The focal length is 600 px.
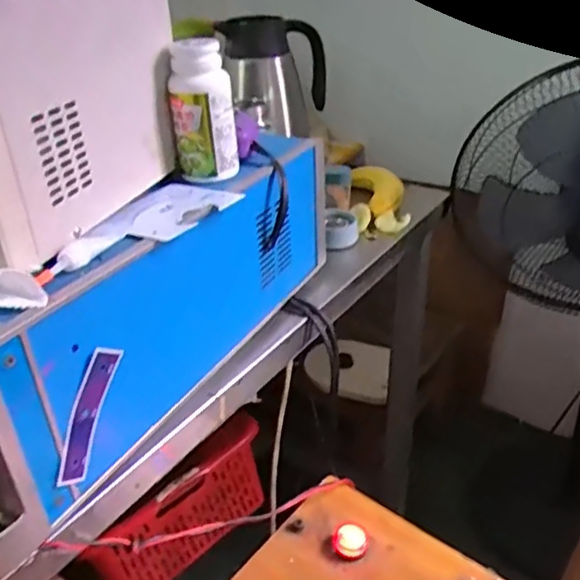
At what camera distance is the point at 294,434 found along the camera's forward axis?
1009 mm

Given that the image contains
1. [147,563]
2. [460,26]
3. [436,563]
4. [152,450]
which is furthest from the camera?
[460,26]

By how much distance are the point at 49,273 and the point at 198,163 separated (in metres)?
0.190

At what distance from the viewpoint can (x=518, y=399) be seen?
145.0 centimetres

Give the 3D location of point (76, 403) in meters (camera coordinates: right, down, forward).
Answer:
(-0.132, 0.070, 0.369)

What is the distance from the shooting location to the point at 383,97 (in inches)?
53.98

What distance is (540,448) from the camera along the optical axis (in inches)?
58.09

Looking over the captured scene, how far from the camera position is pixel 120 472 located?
42.1cm

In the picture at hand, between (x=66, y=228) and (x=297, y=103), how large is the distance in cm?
54.6

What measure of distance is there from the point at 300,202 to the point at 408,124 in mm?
936

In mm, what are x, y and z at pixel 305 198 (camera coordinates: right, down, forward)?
(15, -92, 599)

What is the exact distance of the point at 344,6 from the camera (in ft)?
3.923

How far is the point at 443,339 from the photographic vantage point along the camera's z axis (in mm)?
1345

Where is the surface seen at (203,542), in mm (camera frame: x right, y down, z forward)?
(-148, 433, 1023)

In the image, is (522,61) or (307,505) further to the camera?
(522,61)

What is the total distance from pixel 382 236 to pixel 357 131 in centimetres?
73.1

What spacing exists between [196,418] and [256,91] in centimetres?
50.9

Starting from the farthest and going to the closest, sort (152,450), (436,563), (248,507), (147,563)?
1. (248,507)
2. (147,563)
3. (436,563)
4. (152,450)

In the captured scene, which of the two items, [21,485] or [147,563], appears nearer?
[21,485]

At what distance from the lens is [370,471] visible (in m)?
1.176

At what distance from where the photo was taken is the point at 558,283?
99.6 centimetres

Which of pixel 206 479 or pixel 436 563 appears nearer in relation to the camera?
pixel 436 563

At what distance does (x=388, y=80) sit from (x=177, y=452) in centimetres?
110.4
